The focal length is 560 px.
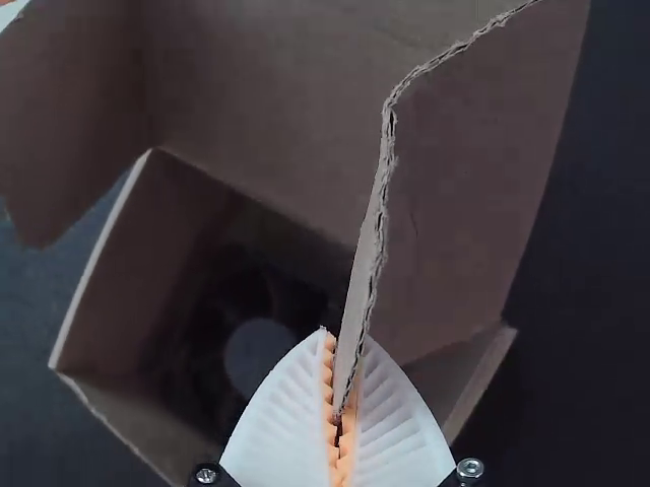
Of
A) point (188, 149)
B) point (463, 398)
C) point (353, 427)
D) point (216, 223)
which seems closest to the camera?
point (353, 427)

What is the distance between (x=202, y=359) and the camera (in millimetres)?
292

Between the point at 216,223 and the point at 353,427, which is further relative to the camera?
the point at 216,223

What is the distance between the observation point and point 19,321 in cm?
37.3

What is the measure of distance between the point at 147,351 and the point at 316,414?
200 millimetres

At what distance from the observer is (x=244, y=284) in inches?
11.50

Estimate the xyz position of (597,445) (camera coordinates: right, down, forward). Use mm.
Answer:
(133, 96, 235)

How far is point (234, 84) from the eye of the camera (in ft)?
0.68

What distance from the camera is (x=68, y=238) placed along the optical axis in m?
0.37

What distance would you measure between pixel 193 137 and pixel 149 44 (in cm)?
4.6

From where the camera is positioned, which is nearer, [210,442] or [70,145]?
[70,145]

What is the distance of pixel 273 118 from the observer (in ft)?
0.67

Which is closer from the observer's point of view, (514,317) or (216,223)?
(514,317)

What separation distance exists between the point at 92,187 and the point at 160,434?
0.385 ft

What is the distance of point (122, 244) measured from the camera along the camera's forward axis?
0.818 feet

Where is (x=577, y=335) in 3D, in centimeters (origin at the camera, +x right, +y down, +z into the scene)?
(12.1, 3.9, 25.1)

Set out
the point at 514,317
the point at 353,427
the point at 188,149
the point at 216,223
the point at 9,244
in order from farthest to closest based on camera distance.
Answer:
1. the point at 9,244
2. the point at 216,223
3. the point at 514,317
4. the point at 188,149
5. the point at 353,427

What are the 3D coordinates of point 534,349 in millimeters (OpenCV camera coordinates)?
(99, 46, 257)

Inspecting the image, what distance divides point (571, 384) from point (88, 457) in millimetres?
309

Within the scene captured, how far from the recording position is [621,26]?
10.51 inches

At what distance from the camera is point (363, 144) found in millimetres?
194

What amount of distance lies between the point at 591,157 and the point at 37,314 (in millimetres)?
388

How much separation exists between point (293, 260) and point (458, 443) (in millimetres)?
130
